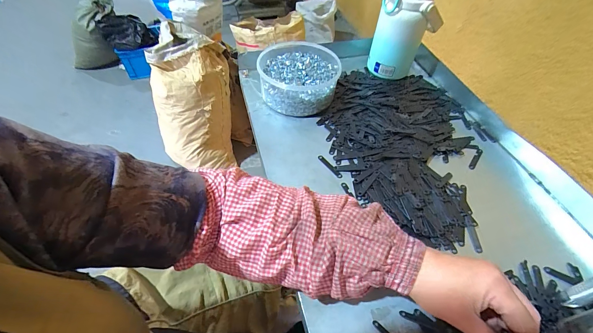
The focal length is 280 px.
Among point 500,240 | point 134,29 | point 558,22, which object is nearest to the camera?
point 500,240

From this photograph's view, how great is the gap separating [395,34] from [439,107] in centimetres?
16.2

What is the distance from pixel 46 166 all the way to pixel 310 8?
237.3 centimetres

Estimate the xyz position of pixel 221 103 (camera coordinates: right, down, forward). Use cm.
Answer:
(-33.4, -28.2, 124.1)

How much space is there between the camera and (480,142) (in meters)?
0.478

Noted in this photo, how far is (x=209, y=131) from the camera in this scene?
1.236m

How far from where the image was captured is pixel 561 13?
3.456 ft

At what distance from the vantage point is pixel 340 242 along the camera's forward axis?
26.4 centimetres

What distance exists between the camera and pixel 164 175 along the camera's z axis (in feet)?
0.856

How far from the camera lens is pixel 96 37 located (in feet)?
5.690

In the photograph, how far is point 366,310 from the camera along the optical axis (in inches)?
12.14

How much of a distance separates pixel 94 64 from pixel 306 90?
2031 millimetres

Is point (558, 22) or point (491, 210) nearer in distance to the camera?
point (491, 210)

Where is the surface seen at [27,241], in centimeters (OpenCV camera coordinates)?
(-16.5, 4.6, 16.9)

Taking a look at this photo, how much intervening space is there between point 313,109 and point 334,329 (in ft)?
1.136

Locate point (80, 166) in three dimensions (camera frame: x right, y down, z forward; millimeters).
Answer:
(-162, 0, 208)

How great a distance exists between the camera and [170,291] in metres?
0.455

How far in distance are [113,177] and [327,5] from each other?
2.310 metres

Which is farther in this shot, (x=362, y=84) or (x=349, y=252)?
(x=362, y=84)

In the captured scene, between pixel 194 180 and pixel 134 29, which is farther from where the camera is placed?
pixel 134 29

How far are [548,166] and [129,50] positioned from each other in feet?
6.827

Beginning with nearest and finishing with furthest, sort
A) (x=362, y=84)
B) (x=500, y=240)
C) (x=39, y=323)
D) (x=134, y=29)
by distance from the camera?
(x=39, y=323)
(x=500, y=240)
(x=362, y=84)
(x=134, y=29)

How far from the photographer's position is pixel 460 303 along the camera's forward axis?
0.250 meters
